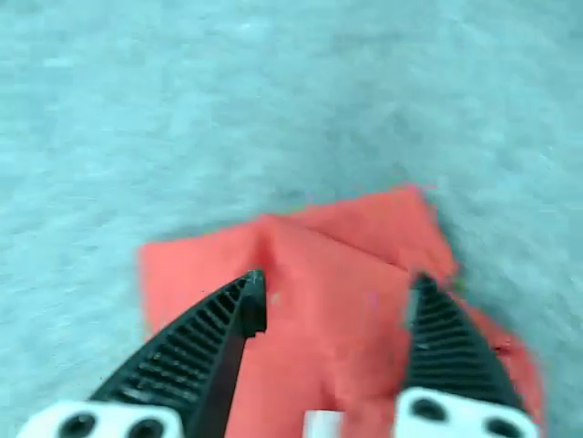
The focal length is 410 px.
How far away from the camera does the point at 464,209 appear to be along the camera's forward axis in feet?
0.759

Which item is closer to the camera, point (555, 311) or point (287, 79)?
point (555, 311)

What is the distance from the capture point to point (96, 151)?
25.4cm

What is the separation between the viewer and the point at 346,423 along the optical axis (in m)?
0.210

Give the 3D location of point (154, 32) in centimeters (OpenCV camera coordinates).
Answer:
(-8.1, -11.7, 26.9)

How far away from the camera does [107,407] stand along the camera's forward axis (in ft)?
0.243

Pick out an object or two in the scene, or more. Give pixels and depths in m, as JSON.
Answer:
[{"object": "red shirt", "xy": [337, 275], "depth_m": 0.230}]

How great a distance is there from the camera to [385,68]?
0.251 m

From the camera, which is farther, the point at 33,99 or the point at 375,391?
the point at 33,99

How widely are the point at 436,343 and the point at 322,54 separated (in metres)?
0.206

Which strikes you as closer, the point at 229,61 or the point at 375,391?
the point at 375,391

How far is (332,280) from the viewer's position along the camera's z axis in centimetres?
22.9

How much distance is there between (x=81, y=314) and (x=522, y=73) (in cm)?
29.0

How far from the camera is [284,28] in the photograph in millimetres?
262

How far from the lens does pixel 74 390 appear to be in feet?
0.744

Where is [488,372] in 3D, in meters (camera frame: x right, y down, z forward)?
(0.042, 0.032, 0.084)

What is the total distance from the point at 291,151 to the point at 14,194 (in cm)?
17.0

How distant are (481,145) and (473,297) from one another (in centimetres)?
8.6
